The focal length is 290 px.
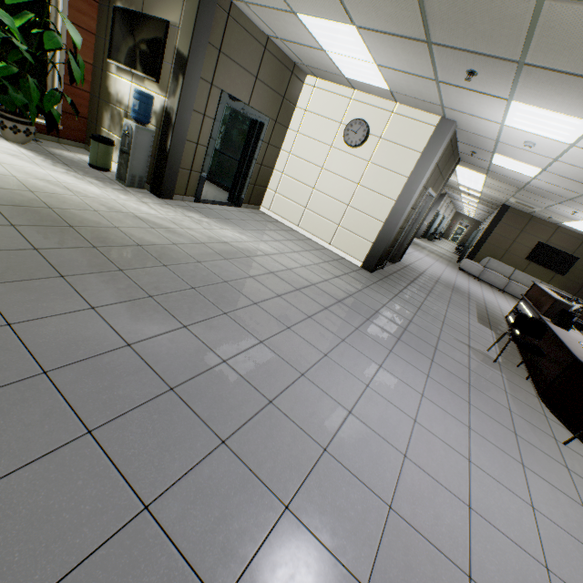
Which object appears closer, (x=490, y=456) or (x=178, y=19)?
(x=490, y=456)

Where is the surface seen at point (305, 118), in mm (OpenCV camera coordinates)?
(337, -4120, 6957)

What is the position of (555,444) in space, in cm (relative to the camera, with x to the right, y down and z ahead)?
(297, 172, 328)

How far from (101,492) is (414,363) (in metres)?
3.34

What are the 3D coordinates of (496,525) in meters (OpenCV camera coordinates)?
(1.41, 1.61, 2.01)

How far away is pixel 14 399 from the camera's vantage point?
1.52 metres

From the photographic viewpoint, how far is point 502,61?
122 inches

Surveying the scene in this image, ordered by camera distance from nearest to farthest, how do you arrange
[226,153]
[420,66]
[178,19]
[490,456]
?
[490,456], [420,66], [178,19], [226,153]

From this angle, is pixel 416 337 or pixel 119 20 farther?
pixel 119 20

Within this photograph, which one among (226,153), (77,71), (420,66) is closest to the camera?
(420,66)

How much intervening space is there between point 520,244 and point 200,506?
15.6m

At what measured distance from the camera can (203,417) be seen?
1854 millimetres

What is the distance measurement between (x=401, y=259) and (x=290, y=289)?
21.5 feet

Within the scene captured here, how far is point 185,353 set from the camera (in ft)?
7.45

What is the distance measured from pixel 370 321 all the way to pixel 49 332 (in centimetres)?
362

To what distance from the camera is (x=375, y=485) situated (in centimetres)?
192

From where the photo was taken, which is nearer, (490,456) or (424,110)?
(490,456)

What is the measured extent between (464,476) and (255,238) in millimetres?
4623

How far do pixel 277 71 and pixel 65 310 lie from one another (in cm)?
623

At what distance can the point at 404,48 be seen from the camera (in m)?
3.72

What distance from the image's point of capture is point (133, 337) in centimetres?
221

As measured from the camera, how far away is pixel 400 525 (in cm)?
174

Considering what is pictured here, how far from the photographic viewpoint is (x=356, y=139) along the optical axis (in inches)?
251
